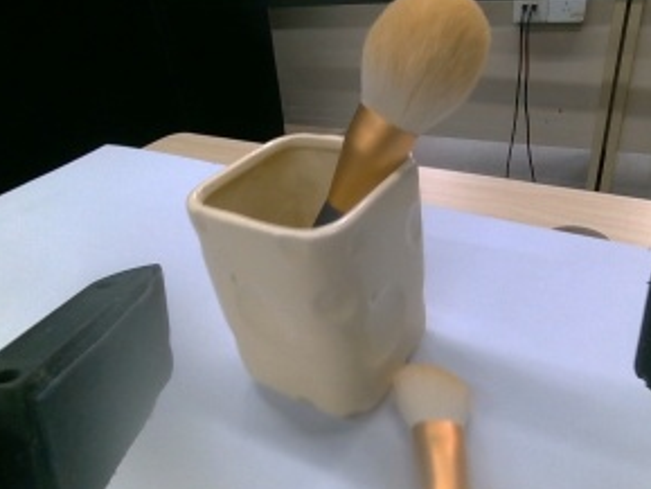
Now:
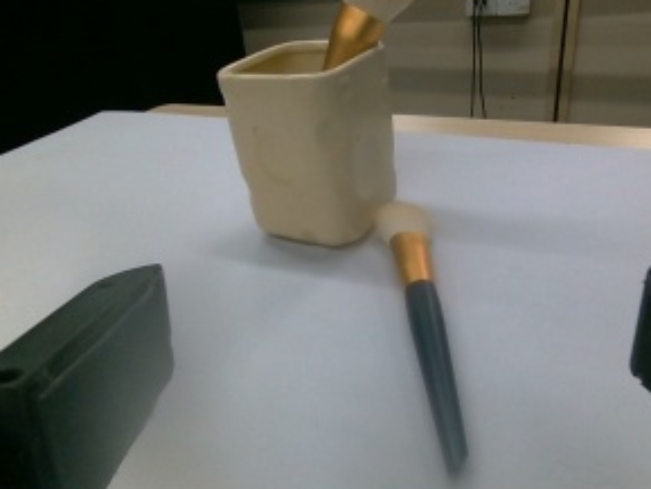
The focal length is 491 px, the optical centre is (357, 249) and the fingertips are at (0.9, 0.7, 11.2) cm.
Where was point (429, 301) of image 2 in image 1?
out of view
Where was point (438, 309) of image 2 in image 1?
out of view
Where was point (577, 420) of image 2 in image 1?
out of view
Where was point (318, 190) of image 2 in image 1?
[317, 362]
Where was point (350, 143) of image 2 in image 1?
[361, 306]
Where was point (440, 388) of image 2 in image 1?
out of view
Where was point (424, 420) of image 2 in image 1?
out of view
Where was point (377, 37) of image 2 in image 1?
[405, 151]
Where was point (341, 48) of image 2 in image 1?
[356, 166]
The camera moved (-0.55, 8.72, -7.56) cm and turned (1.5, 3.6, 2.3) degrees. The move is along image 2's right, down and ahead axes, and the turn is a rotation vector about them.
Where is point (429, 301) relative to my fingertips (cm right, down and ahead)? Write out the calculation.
Match in image 1: out of view, so can't triangulate
Depth by eye: about 23.4 cm
Right of the camera = (x - centre x) * depth / focal length = (429 - 357) * 23.4 / 491 = 3.4 cm
Down from the camera = (y - centre y) * depth / focal length = (301 - 249) * 23.4 / 491 = 2.5 cm
From the fingertips = (right, down, depth) - fingertips = (3.4, 2.5, 23.4) - (0.9, 0.7, 11.2) = (2.5, 1.8, 12.2) cm
Is that point where the fingertips would close? no
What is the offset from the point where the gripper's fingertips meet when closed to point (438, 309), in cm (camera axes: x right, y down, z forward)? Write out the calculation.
Match in image 1: out of view, so can't triangulate
Depth by eye: about 23.2 cm
Right of the camera = (x - centre x) * depth / focal length = (438 - 357) * 23.2 / 491 = 3.8 cm
Down from the camera = (y - centre y) * depth / focal length = (309 - 249) * 23.2 / 491 = 2.8 cm
From the fingertips = (right, down, depth) - fingertips = (3.8, 2.8, 23.2) - (0.9, 0.7, 11.2) = (2.9, 2.1, 12.0) cm
Is that point where the fingertips would close? no
